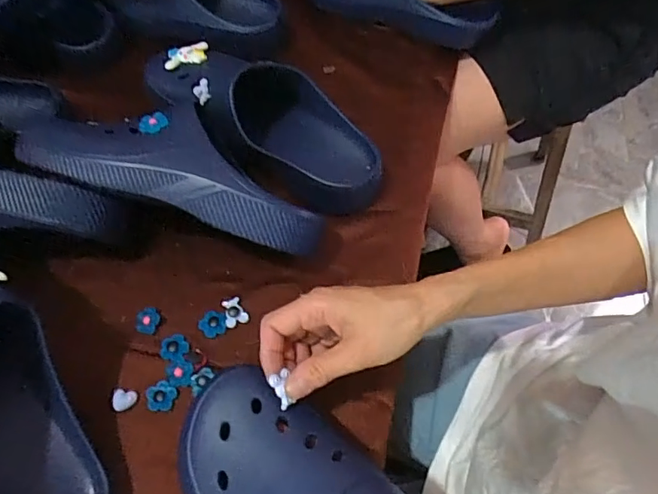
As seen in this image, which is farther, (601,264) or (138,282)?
(138,282)

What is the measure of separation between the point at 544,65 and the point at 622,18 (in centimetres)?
10.1

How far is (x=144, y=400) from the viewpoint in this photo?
1.421ft

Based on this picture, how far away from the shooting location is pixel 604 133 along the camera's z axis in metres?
1.453

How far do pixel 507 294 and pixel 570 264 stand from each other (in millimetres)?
56

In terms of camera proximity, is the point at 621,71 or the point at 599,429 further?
the point at 621,71

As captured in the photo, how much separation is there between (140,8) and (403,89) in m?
0.354

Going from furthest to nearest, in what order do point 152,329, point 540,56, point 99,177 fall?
point 540,56
point 152,329
point 99,177

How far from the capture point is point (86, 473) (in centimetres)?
37.4

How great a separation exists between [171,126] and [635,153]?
56.83 inches

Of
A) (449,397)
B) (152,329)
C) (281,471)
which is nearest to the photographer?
(281,471)

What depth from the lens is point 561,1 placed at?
612 millimetres

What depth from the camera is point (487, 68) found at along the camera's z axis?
69.6 cm

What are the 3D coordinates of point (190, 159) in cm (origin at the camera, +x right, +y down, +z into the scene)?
(-11.9, -7.5, 42.7)

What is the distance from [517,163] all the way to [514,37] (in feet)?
2.479

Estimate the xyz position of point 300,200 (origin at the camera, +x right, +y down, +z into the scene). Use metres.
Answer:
(-0.030, -0.050, 0.536)

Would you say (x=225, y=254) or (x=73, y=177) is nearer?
(x=73, y=177)

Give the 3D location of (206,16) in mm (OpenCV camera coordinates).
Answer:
(-155, -292, 632)

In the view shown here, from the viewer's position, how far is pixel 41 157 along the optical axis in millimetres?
427

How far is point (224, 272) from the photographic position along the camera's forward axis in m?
0.495

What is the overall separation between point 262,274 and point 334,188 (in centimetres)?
11.2

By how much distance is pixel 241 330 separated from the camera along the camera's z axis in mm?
463

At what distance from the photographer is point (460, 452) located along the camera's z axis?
1.633 feet
